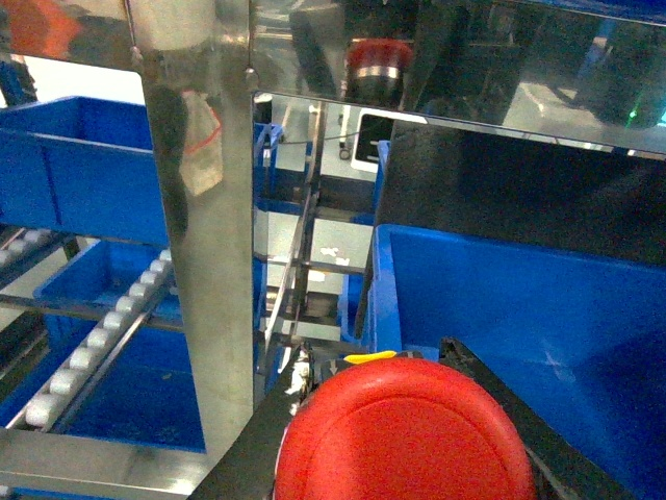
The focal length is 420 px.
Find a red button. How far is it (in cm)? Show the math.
Pixel: (404, 433)
Endpoints: (286, 428), (514, 428)
Size in the image = 514 - 286 = 228 px
Real size: about 3.4 cm
Distance = focal length * real size / size in the image = 420 * 3.4 / 228 = 6.3 cm
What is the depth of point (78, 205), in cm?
66.5
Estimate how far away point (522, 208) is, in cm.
46.4
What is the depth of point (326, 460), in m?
0.062
